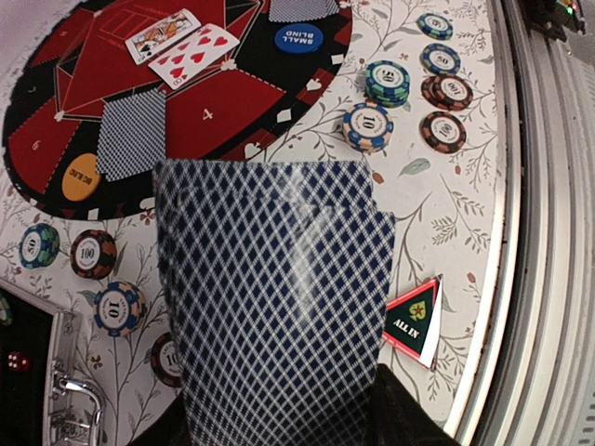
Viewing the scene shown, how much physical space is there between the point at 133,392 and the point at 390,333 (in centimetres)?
19.4

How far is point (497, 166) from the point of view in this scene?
0.806 ft

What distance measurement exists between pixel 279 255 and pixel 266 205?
0.01 m

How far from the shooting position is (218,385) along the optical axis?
0.206 ft

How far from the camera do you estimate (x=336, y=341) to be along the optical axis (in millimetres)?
70

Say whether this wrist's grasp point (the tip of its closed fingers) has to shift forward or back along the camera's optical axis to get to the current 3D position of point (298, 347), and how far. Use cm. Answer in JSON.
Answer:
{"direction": "back", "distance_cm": 2.6}

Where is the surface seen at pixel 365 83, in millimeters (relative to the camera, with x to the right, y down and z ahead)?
(64, -122, 263)

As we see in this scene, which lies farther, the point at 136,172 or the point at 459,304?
the point at 136,172

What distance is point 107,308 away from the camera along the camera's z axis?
0.20m

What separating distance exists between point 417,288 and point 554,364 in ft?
0.47

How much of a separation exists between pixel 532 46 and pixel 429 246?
314mm

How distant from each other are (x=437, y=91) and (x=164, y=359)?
309mm

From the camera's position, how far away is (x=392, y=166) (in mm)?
236

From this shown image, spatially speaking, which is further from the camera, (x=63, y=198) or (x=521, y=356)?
(x=63, y=198)

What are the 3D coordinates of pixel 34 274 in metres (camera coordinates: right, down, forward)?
(-0.246, 0.053, 0.227)

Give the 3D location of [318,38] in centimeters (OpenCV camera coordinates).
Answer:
(2.3, -17.7, 27.7)

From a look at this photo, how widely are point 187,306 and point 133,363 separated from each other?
19.6 centimetres

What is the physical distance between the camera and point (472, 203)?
0.22 m

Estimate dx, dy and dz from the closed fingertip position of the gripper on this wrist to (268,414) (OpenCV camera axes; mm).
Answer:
(-7, -4, -26)

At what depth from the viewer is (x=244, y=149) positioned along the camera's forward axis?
0.25 meters

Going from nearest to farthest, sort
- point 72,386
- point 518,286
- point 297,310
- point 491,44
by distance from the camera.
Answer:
point 297,310 < point 72,386 < point 518,286 < point 491,44

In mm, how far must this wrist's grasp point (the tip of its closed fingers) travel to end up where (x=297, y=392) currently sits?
27

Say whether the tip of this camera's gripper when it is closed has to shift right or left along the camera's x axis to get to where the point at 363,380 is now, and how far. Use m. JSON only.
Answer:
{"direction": "right", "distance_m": 0.017}

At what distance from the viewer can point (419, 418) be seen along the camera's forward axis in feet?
0.18

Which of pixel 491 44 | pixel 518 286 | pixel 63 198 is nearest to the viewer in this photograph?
pixel 518 286

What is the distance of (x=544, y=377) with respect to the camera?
174mm

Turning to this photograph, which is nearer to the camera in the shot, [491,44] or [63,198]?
[63,198]
